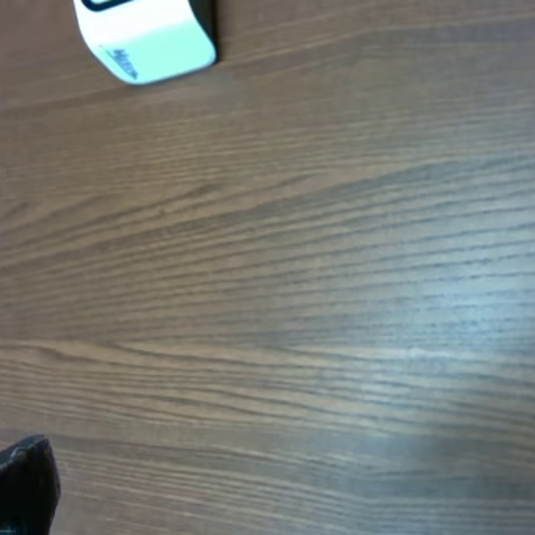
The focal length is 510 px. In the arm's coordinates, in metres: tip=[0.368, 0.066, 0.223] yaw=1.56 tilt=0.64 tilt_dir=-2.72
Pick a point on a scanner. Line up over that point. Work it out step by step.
Scanner: pixel (146, 33)
Where the gripper would land: (418, 388)
Offset right in the picture: about -0.179 m
Offset up in the picture: about 0.245 m
Picture right, in the arm's axes = (cos(yaw), sin(yaw)) = (cos(1.56), sin(1.56)) = (0.011, 1.000)
Picture up, in the arm's axes = (-sin(yaw), cos(yaw)) = (-1.000, 0.011)
Move = offset right * picture right + offset up * picture up = -0.179 * (0.011, 1.000) + 0.245 * (-1.000, 0.011) = (-0.247, -0.176) m
Target = tip + move = (0.368, 0.066) + (-0.247, -0.176) = (0.121, -0.110) m
Length of the move = sqrt((-0.247)^2 + (-0.176)^2) = 0.303 m
Lined up to begin with (within 0.02 m)? 0.303 >= 0.02, so no
